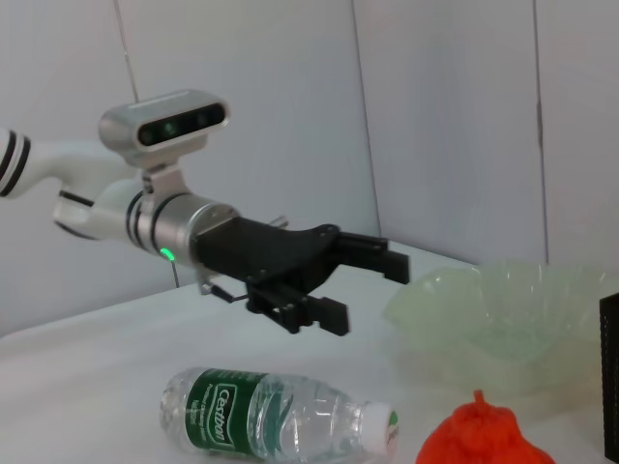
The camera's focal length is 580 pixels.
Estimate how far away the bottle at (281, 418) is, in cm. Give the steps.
Physical span: about 18.1 cm
Endpoints: (161, 409), (398, 428)
Span in pixels = sqrt((398 - 161)^2 + (428 - 409)^2) = 238 px
Depth = focal length * physical span / span in pixels = 580 * 18.1 / 238 = 44.1 cm
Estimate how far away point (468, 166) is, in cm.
77.0
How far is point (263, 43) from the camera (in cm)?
89.3
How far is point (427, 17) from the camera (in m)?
0.775
